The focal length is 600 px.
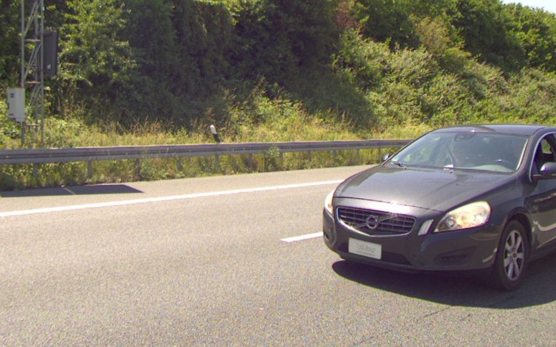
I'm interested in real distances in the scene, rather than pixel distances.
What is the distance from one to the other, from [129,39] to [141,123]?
3.19m

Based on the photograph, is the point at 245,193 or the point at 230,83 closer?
the point at 245,193

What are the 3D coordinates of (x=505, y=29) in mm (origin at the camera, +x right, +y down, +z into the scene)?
(19158, -11835, 52360)

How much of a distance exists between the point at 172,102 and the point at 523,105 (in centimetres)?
2863

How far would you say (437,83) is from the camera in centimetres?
3468

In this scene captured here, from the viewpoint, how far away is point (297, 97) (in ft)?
83.4

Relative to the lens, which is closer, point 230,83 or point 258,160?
point 258,160

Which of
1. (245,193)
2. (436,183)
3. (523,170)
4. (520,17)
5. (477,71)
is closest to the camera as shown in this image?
(436,183)

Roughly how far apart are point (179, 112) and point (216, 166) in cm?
453

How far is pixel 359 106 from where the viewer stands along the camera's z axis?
27911 millimetres

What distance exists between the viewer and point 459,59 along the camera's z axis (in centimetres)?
3837

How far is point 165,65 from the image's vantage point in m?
20.3

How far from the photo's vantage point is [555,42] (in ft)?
185

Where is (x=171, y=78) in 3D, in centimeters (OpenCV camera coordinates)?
(-386, -330, 2106)

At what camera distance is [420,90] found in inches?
1254

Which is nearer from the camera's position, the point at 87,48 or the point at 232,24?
the point at 87,48

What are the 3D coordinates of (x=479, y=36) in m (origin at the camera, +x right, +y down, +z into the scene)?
(15.79, -10.49, 48.59)

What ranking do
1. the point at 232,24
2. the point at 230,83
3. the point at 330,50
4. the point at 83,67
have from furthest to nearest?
the point at 330,50, the point at 232,24, the point at 230,83, the point at 83,67

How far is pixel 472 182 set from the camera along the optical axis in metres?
5.69

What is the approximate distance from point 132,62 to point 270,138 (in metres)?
5.40

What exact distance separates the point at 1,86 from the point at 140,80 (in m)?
4.69

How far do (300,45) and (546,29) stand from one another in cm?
3614

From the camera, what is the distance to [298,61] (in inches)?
1245
